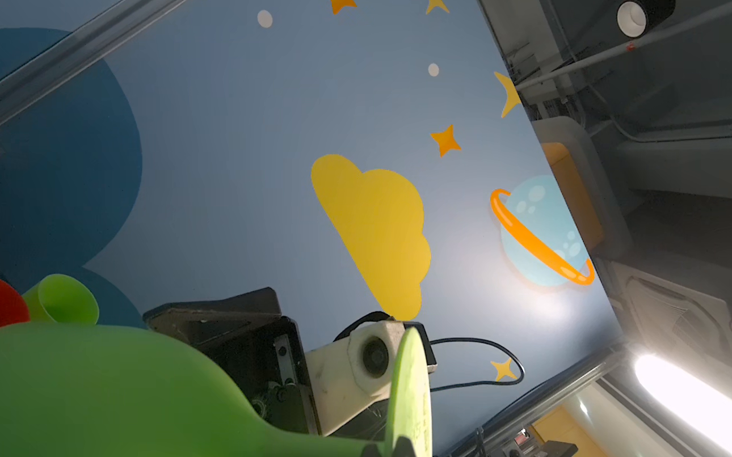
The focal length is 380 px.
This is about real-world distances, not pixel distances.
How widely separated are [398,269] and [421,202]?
0.13m

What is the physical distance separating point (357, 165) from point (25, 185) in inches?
22.33

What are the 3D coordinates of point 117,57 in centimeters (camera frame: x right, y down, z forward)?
(-40.7, -26.2, 66.1)

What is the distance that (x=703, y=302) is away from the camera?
2.09m

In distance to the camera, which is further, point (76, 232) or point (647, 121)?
point (647, 121)

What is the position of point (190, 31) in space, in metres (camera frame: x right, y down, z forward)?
(-0.290, -0.305, 0.663)

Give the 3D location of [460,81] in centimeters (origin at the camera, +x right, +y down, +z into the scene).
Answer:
(17.9, -25.4, 71.4)

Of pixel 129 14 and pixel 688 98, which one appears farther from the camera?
pixel 688 98

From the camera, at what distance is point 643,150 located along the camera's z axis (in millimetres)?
2356

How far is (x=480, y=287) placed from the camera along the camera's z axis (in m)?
0.79

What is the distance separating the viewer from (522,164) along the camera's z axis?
754 mm

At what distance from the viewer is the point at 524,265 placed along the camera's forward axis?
0.79 m

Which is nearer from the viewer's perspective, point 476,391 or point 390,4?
point 390,4

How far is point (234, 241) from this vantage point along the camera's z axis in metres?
0.73

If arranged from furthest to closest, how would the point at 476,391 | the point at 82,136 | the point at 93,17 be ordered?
the point at 476,391 > the point at 82,136 > the point at 93,17

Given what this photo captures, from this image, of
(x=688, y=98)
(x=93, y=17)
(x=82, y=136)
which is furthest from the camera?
(x=688, y=98)

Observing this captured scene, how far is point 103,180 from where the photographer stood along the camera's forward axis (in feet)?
2.28

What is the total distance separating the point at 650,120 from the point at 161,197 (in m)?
3.09

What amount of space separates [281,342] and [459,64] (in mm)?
617

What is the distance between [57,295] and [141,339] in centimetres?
54.4

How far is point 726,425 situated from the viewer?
1.859ft

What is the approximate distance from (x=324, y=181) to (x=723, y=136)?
2352 millimetres

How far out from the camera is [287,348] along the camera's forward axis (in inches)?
10.10
